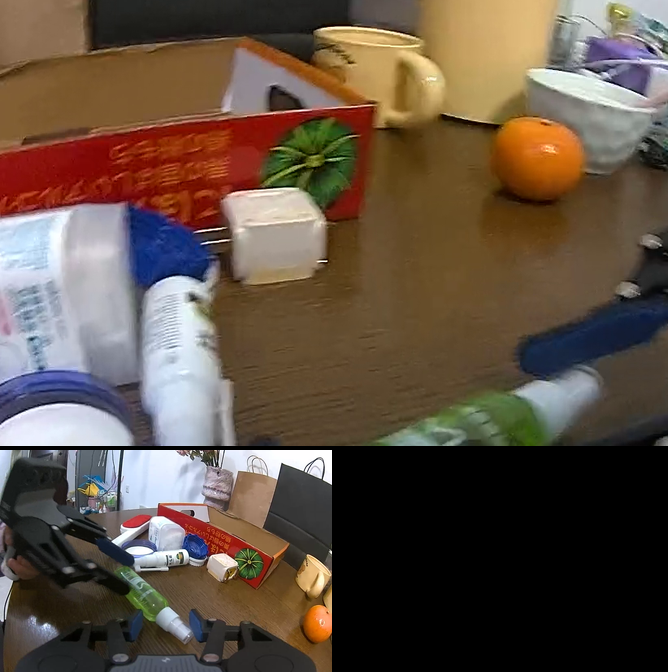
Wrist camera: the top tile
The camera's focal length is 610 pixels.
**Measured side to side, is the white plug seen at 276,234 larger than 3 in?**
no

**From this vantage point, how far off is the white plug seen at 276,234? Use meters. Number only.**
0.28

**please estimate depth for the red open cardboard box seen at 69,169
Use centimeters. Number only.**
25

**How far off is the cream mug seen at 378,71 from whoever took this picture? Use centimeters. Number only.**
48

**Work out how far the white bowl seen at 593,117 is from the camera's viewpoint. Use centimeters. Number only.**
44

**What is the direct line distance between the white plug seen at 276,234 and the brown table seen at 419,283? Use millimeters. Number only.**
77

